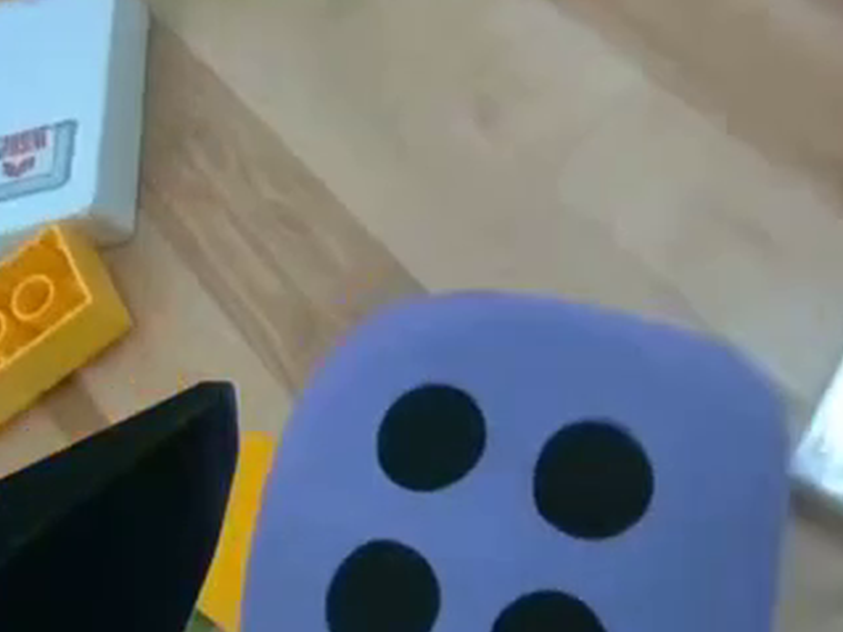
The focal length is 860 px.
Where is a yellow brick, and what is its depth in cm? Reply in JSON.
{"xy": [35, 316], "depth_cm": 23.5}
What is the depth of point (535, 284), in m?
0.228
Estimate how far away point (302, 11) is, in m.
0.288
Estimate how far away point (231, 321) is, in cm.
24.6
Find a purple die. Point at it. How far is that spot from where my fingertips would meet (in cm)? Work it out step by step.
Where the fingertips would meet: pixel (559, 423), depth ≈ 10.9 cm
Purple die: pixel (511, 588), depth ≈ 12.2 cm
Ahead = object depth - fingertip depth = 12.2 - 10.9 = 1.3 cm
Right of the fingertips ≈ -0.5 cm
Down from the fingertips ≈ 2.6 cm
Straight-line distance = √(ahead² + right² + down²) = √(1.3² + (-0.5)² + 2.6²) = 2.9 cm
